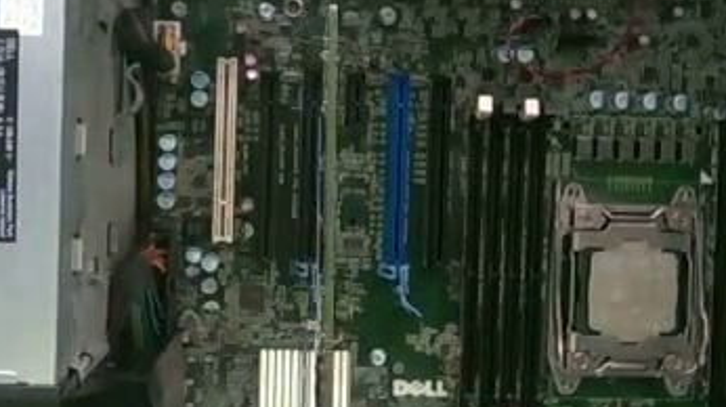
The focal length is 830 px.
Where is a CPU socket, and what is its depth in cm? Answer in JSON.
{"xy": [630, 315], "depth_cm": 39.7}
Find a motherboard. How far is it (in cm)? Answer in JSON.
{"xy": [481, 221], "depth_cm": 40.0}
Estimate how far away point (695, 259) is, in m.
0.400
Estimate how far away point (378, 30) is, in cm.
39.9
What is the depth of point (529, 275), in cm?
39.8
